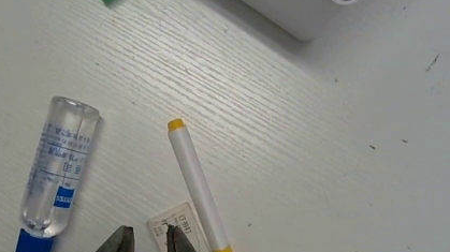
Ignoring sideways offset, the tube at x=58, y=167 is ahead of the fingertips along the gripper's pointing direction by 9.6 centimeters.
Measured sideways from the fingers, the position of the tube at x=58, y=167 is 6.3 centimeters to the left.
